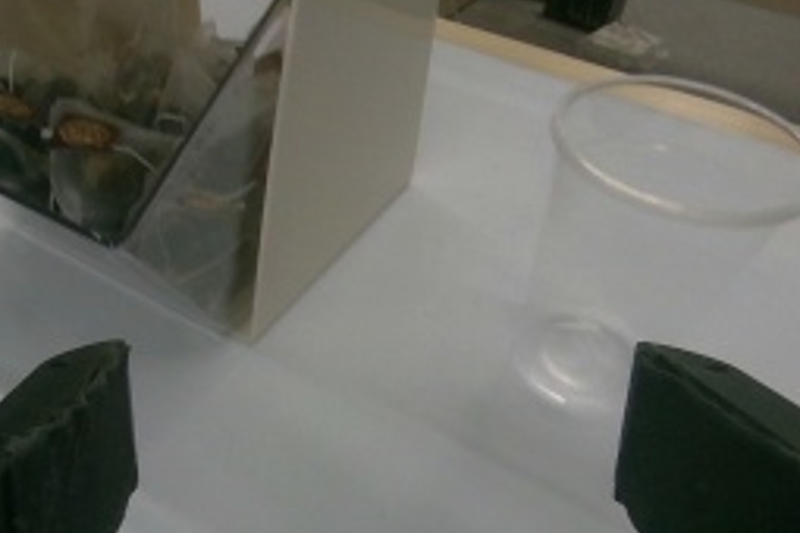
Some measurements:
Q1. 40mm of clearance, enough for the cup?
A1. no

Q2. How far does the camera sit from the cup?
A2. roughly 213mm

